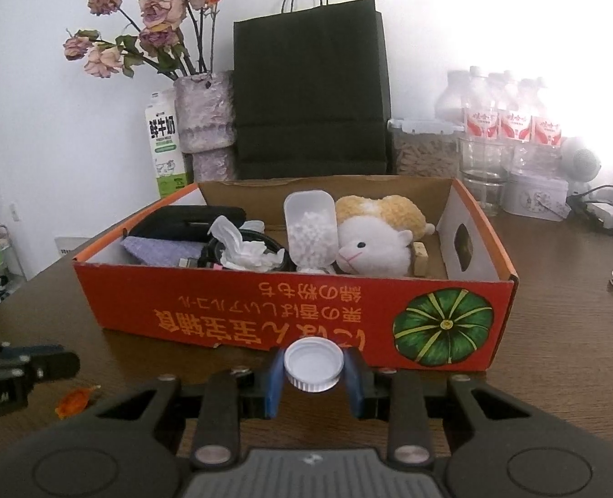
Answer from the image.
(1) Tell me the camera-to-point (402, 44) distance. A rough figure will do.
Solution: 51 centimeters
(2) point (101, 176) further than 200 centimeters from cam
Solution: no
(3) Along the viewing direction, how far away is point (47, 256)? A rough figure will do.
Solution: 117 centimeters
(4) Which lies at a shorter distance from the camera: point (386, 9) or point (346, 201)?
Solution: point (346, 201)
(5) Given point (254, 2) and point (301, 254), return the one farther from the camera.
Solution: point (254, 2)
